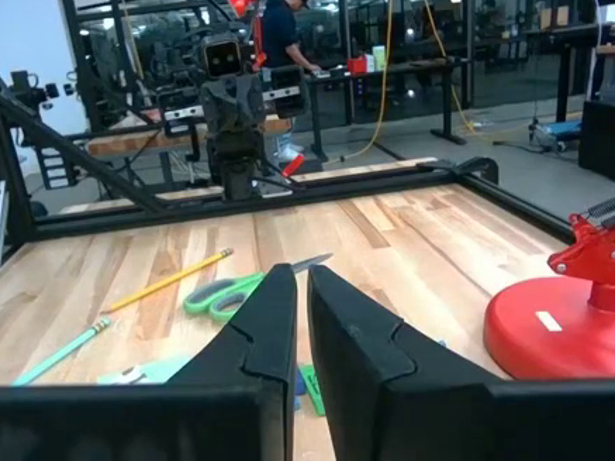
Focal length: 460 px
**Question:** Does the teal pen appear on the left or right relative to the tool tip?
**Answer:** Left

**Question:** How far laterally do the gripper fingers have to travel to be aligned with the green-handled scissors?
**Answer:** Left by 0.059 m

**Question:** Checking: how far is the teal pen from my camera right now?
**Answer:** 0.420 m

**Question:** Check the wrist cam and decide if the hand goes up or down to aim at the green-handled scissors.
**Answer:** Down

